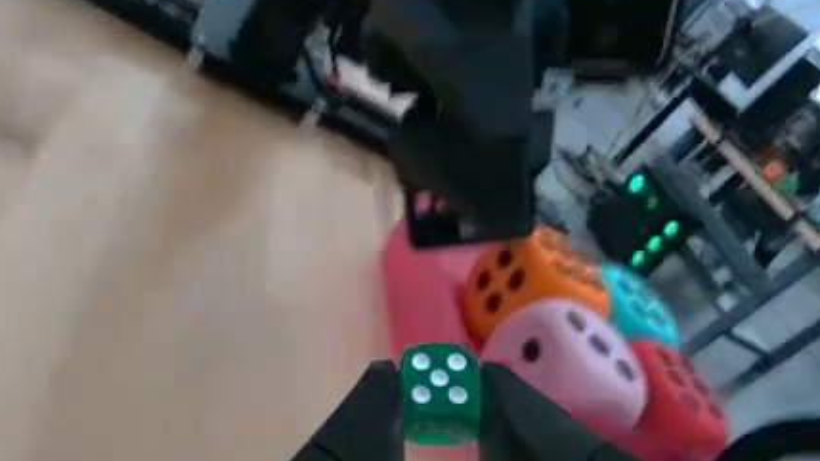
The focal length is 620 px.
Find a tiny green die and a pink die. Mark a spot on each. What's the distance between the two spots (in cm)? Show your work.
Tiny green die: pixel (440, 368), depth ≈ 10.4 cm
Pink die: pixel (555, 343), depth ≈ 38.3 cm
Offset across the image ≈ 9.8 cm
Depth offset = 38.3 − 10.4 = 27.9 cm
Total distance = √(offset across the image² + depth offset²) = √(9.8² + 27.9²) = 29.6 cm
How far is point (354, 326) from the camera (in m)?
0.399
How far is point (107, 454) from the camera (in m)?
0.251
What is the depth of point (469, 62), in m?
0.175
